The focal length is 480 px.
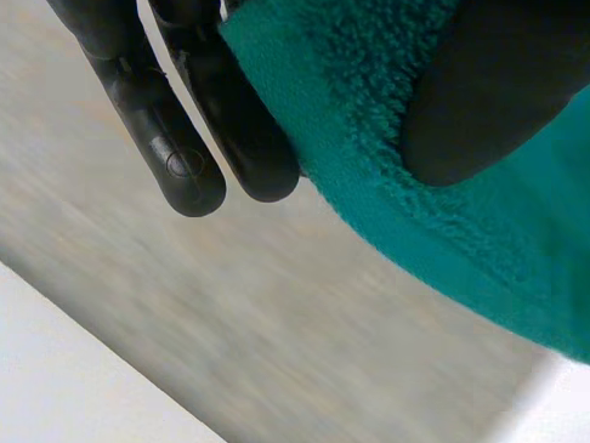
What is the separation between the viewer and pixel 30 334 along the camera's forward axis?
57.7cm

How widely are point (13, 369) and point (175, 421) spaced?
7.50 inches

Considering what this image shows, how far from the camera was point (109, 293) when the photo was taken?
0.594m

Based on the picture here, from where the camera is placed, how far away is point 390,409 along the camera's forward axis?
556mm

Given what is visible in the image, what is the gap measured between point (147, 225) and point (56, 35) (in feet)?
0.874

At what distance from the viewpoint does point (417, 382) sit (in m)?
0.552

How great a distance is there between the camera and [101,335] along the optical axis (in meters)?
0.594

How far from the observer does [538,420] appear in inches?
19.34

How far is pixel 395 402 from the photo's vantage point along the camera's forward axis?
55.6 centimetres

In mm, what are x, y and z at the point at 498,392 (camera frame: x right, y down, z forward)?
(234, 197, 542)

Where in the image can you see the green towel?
(355, 89)

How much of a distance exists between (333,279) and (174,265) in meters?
0.192

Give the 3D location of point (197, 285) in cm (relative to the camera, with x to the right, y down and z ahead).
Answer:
(-11.6, 7.7, 58.2)

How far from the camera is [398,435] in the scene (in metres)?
0.555

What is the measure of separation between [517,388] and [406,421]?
0.133 metres
